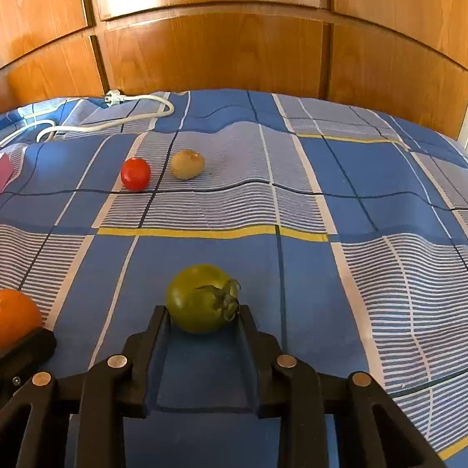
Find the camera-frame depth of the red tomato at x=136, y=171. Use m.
0.193 m

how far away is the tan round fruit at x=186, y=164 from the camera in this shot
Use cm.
19.6 cm

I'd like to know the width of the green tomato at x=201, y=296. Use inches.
1.2 in

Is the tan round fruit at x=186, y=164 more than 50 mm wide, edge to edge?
no

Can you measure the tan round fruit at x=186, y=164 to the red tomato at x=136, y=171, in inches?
1.6 in

